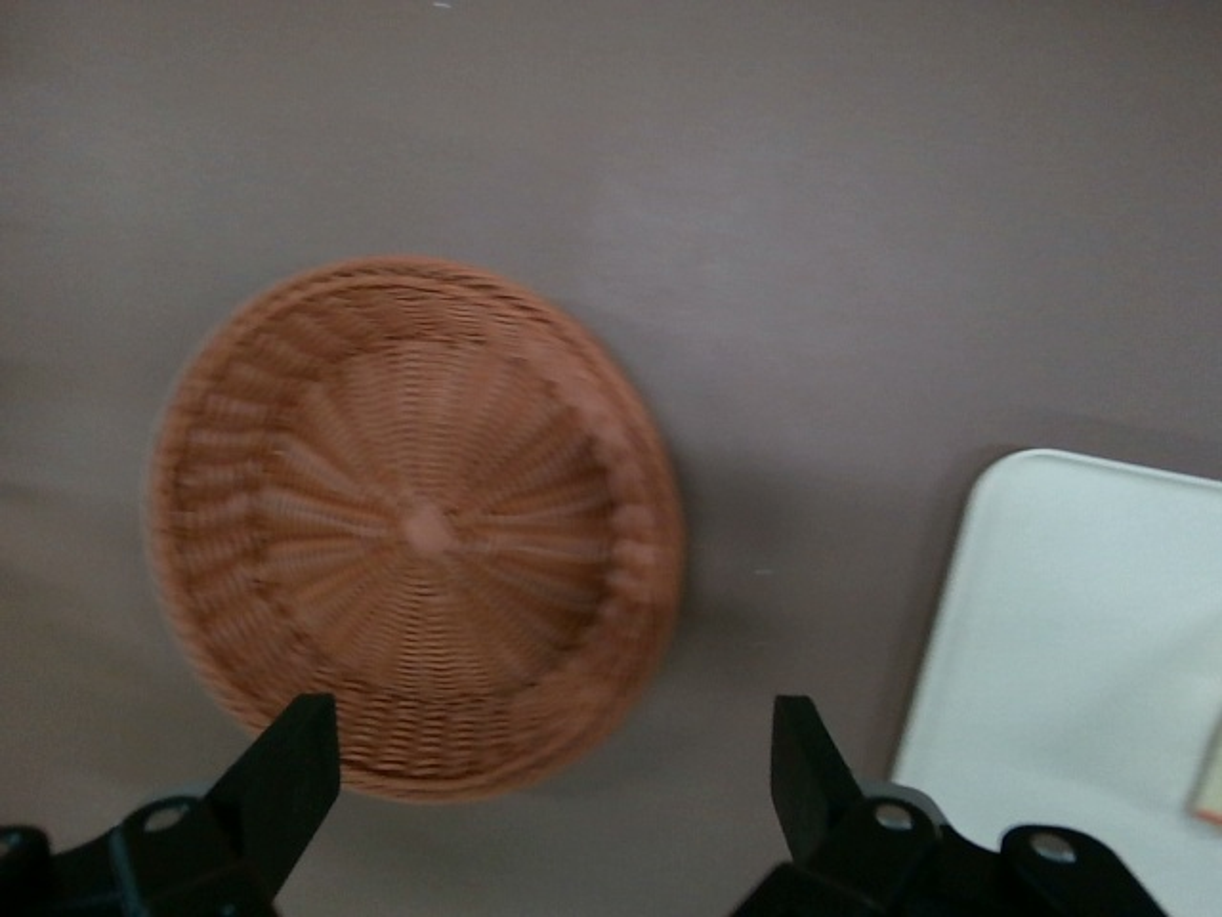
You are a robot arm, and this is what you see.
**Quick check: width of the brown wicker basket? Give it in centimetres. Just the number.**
29

